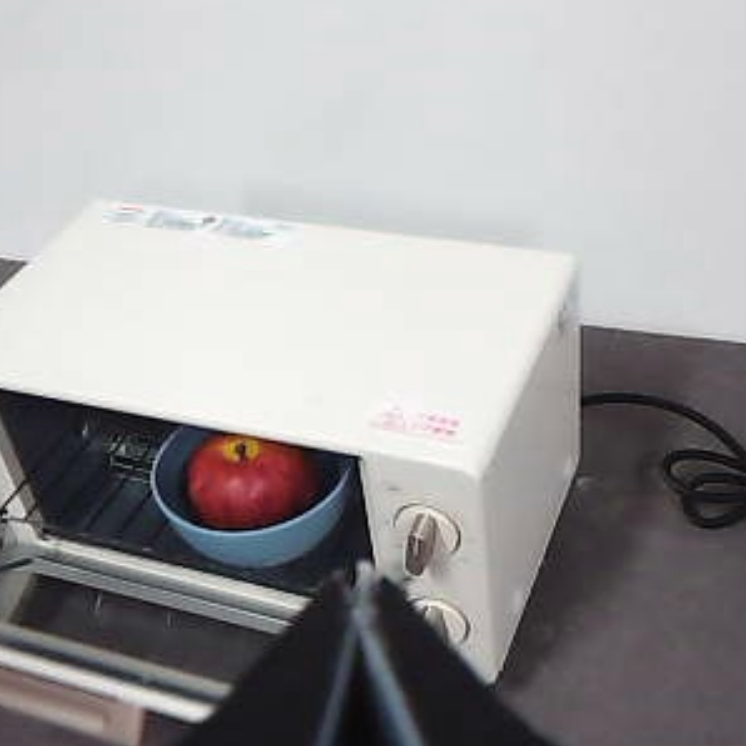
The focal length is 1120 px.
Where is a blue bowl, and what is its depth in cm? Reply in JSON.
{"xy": [284, 541], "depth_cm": 63.6}
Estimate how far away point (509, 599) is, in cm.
67.4
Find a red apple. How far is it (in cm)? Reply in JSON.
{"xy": [246, 479], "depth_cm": 64.0}
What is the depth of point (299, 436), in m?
0.593
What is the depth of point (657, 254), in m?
0.913
